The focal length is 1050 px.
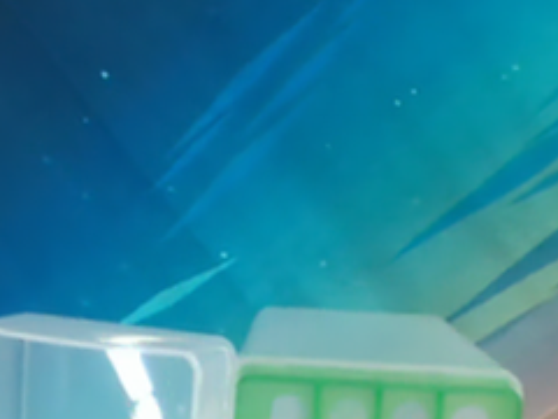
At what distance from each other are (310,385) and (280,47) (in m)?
0.17

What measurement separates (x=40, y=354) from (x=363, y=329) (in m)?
0.14

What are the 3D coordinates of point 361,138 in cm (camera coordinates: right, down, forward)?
(3.4, -2.9, 43.3)

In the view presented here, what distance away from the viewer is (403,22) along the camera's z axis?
0.43 metres

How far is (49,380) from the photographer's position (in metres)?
0.44

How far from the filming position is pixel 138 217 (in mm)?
435

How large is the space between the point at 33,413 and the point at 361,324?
14.3cm

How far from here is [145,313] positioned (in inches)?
17.23

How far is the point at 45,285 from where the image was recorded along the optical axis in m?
0.44

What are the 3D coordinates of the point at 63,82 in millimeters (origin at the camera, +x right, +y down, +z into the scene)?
(-88, -52, 432)

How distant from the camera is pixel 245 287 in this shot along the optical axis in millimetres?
437

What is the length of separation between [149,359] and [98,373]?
0.02 m

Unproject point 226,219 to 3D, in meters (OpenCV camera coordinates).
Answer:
(-0.022, 0.004, 0.435)

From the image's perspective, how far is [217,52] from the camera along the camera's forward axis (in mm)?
430

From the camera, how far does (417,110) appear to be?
1.416 ft

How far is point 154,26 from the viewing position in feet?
1.41

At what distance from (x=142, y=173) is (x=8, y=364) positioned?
9.7cm

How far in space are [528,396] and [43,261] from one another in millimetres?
210
